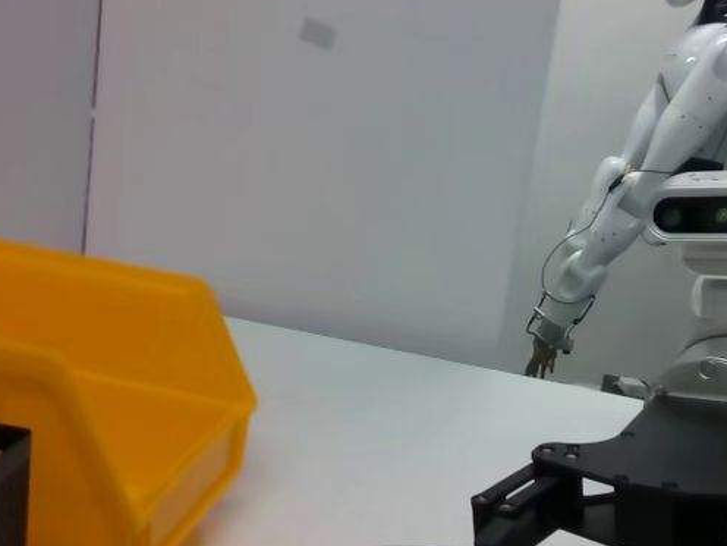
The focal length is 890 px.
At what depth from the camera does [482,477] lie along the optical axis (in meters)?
0.563

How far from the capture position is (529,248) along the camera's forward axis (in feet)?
8.359

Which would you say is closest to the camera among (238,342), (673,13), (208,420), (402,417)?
(208,420)

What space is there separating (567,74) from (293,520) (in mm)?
2161

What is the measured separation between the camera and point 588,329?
8.386 feet

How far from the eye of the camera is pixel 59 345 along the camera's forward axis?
48.0 cm

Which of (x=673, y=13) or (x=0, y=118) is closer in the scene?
(x=0, y=118)

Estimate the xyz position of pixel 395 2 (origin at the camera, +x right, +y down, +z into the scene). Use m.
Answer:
(0.028, -0.236, 0.780)

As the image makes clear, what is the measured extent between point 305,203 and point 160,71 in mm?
177

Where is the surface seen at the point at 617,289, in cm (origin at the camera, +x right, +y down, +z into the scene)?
(72.0, 4.8, 251.5)

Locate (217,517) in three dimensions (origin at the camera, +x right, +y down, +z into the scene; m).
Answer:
(-0.077, 0.129, 0.475)

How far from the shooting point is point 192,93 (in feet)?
2.696

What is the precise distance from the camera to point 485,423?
0.652 meters

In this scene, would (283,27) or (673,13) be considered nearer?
(283,27)

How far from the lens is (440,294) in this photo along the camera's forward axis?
822mm

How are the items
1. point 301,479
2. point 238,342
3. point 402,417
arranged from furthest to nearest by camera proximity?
point 238,342 > point 402,417 > point 301,479

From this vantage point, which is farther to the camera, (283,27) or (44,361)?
(283,27)

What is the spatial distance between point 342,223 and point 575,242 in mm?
1240

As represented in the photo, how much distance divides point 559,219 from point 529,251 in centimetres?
12.4

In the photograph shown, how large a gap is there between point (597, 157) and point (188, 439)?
216.9 cm

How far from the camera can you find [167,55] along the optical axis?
0.818 meters

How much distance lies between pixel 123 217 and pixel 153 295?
410 millimetres

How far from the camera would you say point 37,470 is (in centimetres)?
35.0
